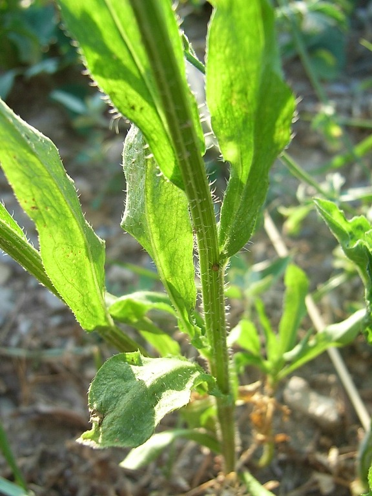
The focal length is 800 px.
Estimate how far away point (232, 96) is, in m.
0.171
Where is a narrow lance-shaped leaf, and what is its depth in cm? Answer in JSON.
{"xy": [160, 225], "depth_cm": 19.9}
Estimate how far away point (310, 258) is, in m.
0.374
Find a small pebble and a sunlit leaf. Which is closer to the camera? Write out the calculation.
Small pebble: pixel (312, 403), depth: about 29.2 cm
Sunlit leaf: pixel (137, 398), depth: about 18.3 cm
Comparison: 18.3 < 29.2
Answer: sunlit leaf
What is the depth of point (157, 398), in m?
0.185
